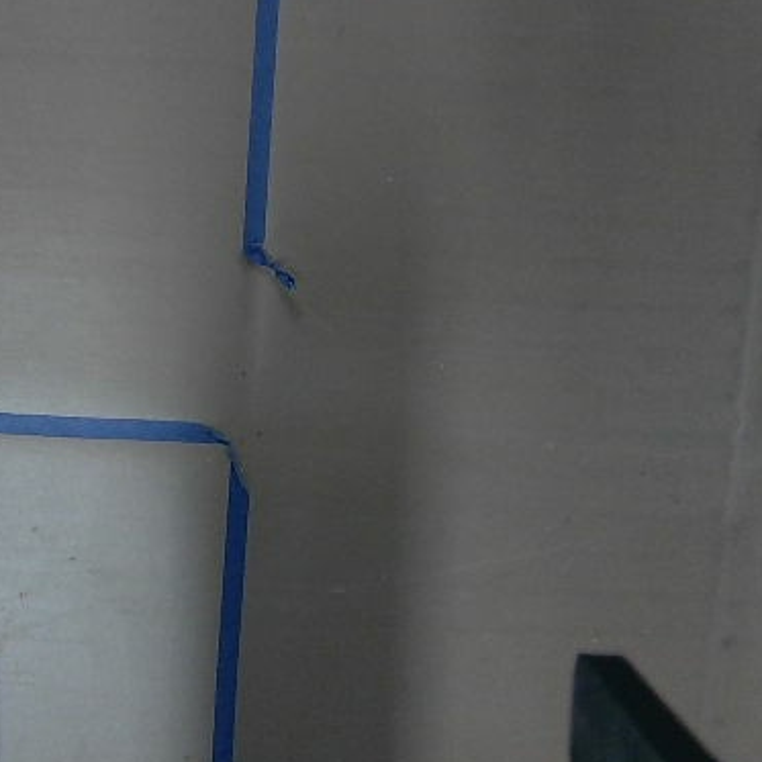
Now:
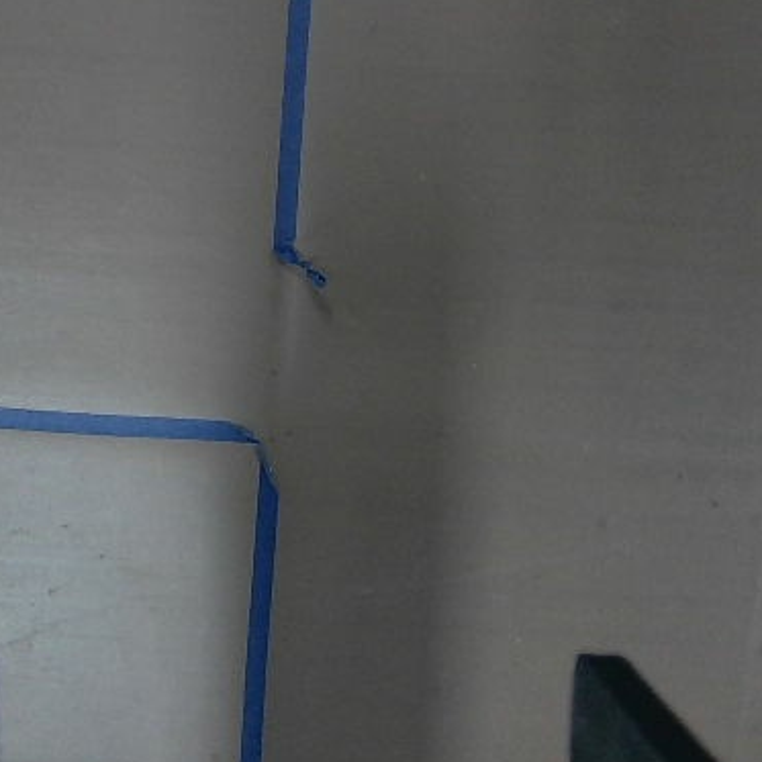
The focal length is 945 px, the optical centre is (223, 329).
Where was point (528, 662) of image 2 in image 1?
[495, 659]
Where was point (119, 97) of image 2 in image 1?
[88, 98]
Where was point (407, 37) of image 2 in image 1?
[374, 40]
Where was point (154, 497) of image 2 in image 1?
[124, 499]
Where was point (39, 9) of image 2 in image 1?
[7, 10]
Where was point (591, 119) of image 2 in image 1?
[555, 122]
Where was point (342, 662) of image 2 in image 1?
[312, 662]
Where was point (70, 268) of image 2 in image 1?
[39, 270]
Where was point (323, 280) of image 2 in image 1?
[292, 282]
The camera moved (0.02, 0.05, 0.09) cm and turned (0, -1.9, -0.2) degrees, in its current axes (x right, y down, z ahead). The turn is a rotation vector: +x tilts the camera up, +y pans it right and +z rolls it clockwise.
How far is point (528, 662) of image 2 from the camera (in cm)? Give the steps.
Match in image 1: (495, 659)
Lens distortion: small
Without the rotation = (495, 659) rotated by (0, 1.9, 0.2) degrees = (528, 663)
Shift in y = 663 - 662 = 1 px, too small to triangulate
Estimated depth ≈ 45.8 cm
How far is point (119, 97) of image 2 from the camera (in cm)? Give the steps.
Match in image 1: (88, 98)
Lens distortion: small
Without the rotation = (88, 98) rotated by (0, 1.9, 0.2) degrees = (121, 99)
Shift in x = 121 - 119 = 2 px, too small to triangulate
Estimated depth ≈ 43.3 cm
